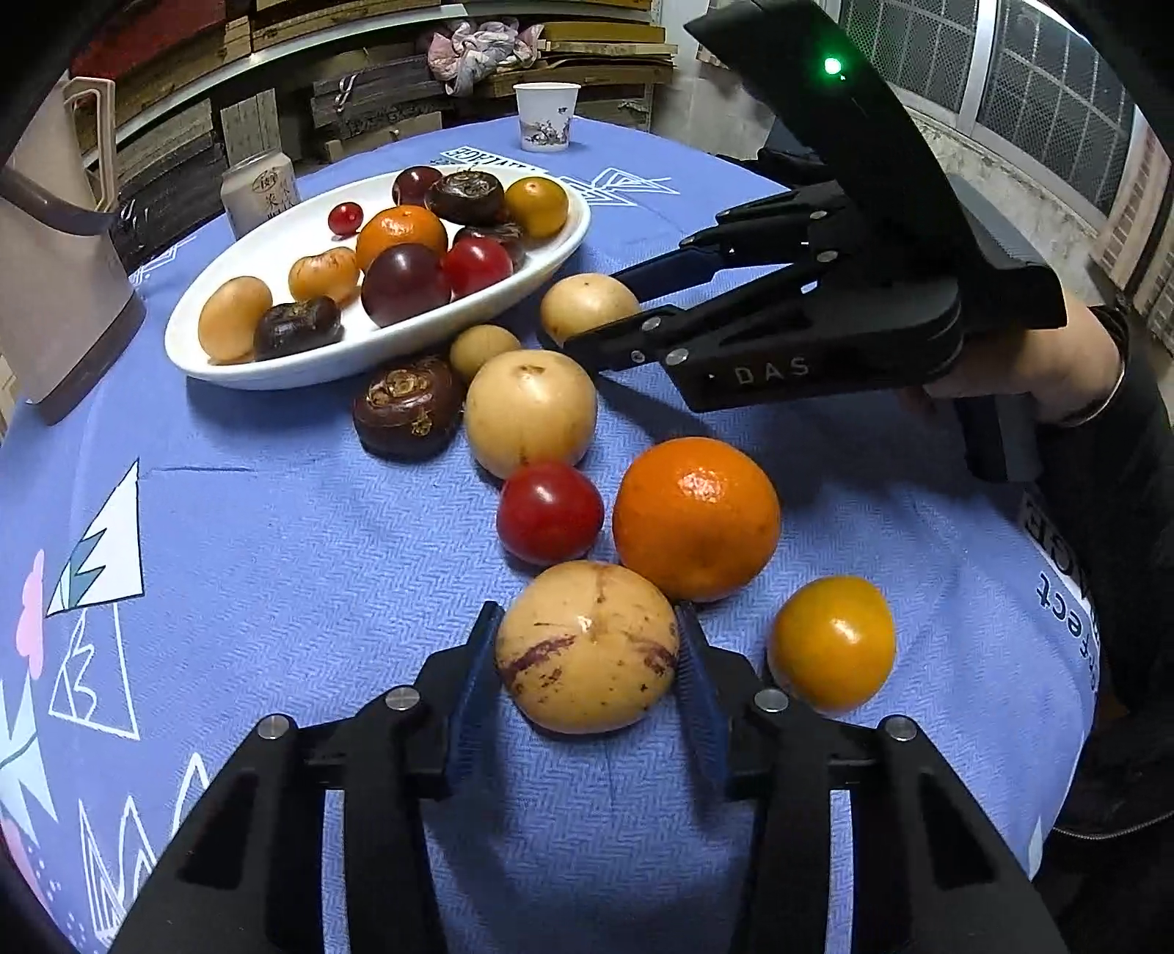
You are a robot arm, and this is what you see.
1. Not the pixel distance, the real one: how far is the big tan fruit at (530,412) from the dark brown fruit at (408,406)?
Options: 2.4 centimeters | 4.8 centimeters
4.8 centimeters
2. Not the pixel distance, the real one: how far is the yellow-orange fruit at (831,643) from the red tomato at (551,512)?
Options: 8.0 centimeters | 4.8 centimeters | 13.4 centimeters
8.0 centimeters
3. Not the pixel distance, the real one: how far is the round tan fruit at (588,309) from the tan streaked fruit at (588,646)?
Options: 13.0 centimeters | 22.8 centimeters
13.0 centimeters
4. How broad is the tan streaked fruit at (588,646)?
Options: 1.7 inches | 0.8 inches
1.7 inches
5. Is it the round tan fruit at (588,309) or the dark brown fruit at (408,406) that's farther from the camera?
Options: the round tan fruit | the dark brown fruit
the round tan fruit
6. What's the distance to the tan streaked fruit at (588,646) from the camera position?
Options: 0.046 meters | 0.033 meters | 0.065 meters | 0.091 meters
0.091 meters
